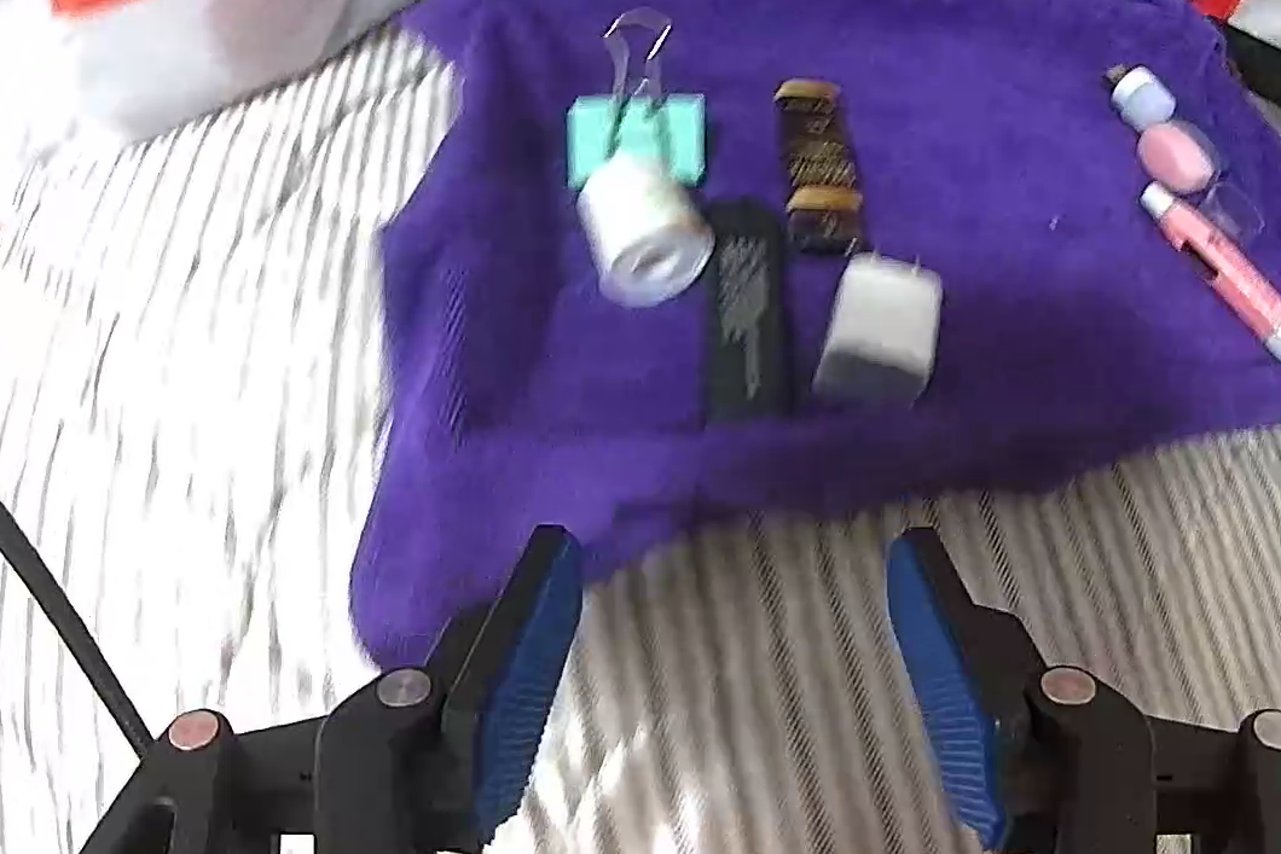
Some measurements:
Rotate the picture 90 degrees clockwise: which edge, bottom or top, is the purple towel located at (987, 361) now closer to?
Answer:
bottom
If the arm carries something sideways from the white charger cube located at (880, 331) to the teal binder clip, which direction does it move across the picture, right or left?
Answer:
left
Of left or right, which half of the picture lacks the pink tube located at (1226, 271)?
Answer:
left
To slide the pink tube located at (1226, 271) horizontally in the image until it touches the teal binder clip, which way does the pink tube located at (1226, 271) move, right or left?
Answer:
left
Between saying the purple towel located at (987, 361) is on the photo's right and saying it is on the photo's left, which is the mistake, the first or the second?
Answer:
the second
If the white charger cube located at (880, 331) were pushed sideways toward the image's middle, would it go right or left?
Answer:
left
